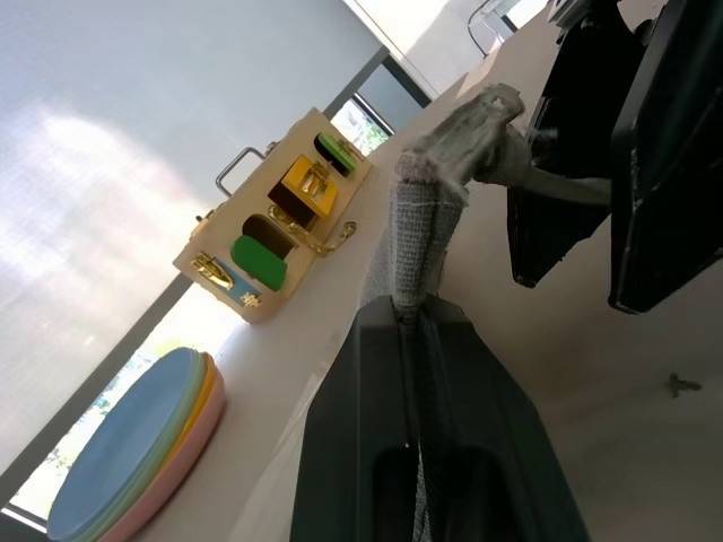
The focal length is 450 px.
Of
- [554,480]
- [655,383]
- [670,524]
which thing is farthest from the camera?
[655,383]

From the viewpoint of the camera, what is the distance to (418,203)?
74 mm

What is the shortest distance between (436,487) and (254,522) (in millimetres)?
211

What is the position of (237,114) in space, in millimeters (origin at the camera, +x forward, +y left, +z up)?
(973, 272, 351)

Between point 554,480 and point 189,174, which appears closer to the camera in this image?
point 554,480

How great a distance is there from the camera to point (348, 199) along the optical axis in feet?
2.100

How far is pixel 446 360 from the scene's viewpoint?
6.8 centimetres

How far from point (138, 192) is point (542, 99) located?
32.46 inches

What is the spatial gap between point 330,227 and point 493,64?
0.286 meters

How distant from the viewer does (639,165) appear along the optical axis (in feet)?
0.240

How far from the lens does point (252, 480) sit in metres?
0.272

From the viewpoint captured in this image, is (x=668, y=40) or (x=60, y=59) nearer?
(x=668, y=40)

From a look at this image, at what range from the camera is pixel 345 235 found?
0.510m

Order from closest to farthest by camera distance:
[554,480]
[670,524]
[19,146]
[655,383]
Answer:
[554,480] < [670,524] < [655,383] < [19,146]

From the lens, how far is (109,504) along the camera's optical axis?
1.112 ft

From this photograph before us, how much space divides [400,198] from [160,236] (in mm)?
826

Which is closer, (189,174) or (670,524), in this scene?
(670,524)

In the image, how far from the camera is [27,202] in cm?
70.6

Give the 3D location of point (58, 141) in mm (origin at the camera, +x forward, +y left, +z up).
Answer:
(753, 518, 228)

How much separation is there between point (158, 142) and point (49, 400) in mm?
489

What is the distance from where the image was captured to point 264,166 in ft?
1.863

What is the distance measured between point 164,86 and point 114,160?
0.202 metres

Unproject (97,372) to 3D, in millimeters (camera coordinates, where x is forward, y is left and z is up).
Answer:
(688, 410, -151)
